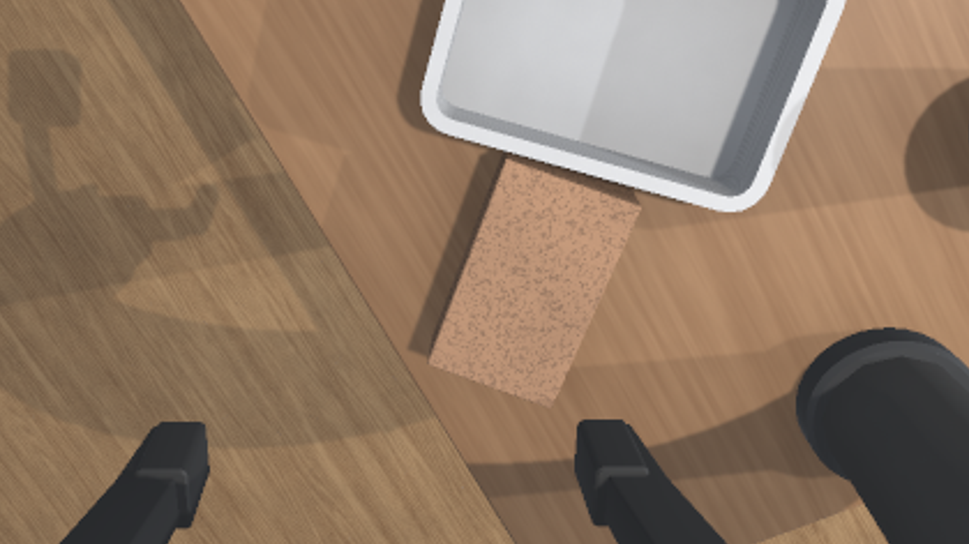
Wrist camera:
1. the depth at the box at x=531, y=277?
Approx. 43cm
2. Along the approach direction, how far is the tray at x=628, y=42 past the fingertips?
Approx. 29cm
3. The gripper tips — how far from the point at x=453, y=381?
Approx. 34cm
4. Work out how far the point at x=298, y=54 is from the camera's viewpoint.
Approx. 45cm
5. the move, not forward, that aims the claw at the tray?
12cm right and 4cm up
6. Estimate the sideways and vertical offset of the point at x=298, y=54 from the gripper's line of sight.
5cm left and 4cm up
